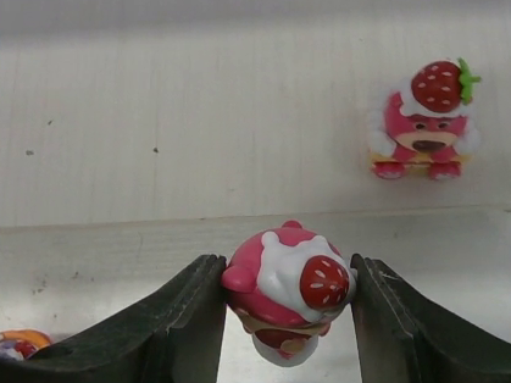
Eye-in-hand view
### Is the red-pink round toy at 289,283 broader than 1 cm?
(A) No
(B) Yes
(B) Yes

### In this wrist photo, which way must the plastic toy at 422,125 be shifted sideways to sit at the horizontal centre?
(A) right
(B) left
(B) left

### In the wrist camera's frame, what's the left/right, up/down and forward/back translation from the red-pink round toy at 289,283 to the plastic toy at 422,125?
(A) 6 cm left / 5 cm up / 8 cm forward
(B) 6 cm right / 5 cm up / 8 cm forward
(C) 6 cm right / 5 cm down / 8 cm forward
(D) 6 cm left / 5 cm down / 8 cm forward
(B) 6 cm right / 5 cm up / 8 cm forward

